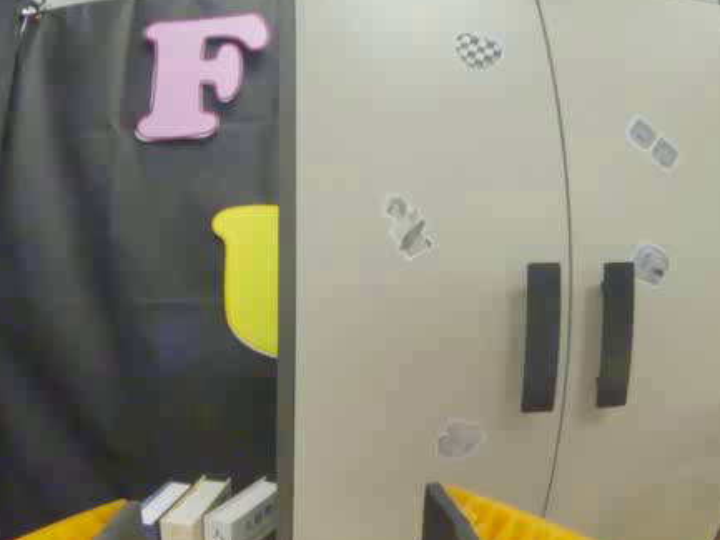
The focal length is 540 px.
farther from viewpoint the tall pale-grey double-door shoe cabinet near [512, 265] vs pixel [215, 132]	pixel [215, 132]
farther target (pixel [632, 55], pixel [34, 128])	pixel [34, 128]
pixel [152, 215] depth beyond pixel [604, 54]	51.7 cm
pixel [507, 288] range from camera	49.9 cm
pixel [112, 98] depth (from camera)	101.1 cm
